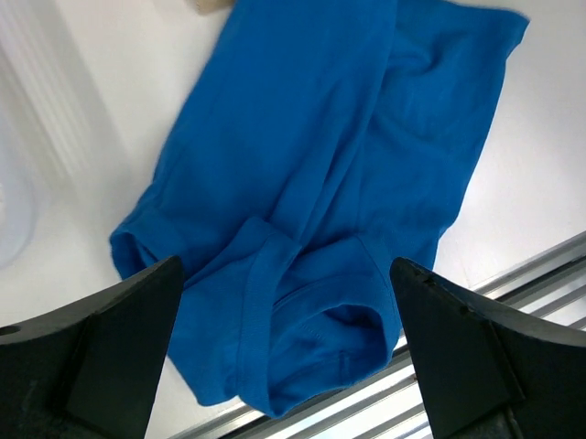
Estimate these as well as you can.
Please estimate the fingertips' distance from the metal rail at (513, 293). I need it in cm.
=> 28.0 centimeters
